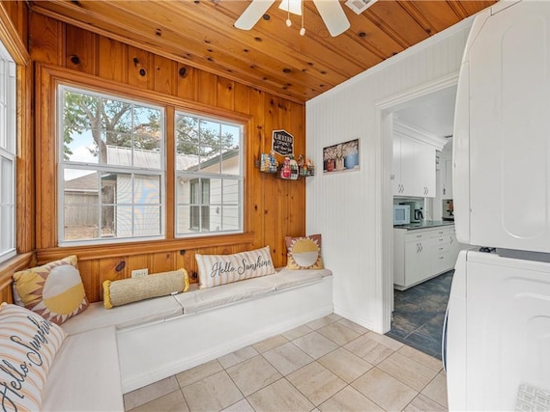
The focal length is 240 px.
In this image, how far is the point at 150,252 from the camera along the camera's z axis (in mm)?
2136

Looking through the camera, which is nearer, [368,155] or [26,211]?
[26,211]

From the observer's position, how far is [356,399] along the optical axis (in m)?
1.56

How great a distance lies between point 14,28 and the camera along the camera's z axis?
1.43 m

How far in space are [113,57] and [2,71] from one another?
734mm

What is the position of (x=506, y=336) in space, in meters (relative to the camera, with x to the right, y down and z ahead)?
(0.84, 0.48, 0.89)

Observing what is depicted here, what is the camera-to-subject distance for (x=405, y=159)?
12.3 ft

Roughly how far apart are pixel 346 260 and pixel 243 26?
2299mm

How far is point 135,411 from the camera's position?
147 cm

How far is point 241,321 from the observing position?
2120 millimetres

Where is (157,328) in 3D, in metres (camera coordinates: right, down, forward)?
(-0.84, 0.88, 1.73)

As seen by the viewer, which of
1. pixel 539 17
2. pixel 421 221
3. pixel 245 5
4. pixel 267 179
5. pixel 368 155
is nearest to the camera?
pixel 539 17

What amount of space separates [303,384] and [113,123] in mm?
2541

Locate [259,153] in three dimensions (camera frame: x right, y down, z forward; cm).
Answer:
(-18, -61, 282)

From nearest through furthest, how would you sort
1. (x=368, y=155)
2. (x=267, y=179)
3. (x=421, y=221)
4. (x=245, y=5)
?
(x=245, y=5)
(x=368, y=155)
(x=267, y=179)
(x=421, y=221)

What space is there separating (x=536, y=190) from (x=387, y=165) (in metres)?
1.61

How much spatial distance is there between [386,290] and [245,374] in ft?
4.89

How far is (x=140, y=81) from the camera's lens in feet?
6.94

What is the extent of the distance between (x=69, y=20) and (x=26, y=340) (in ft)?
7.01

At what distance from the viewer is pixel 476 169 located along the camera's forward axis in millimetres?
965

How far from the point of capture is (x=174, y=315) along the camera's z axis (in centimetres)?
179

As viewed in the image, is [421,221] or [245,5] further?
[421,221]

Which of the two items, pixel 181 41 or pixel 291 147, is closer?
pixel 181 41
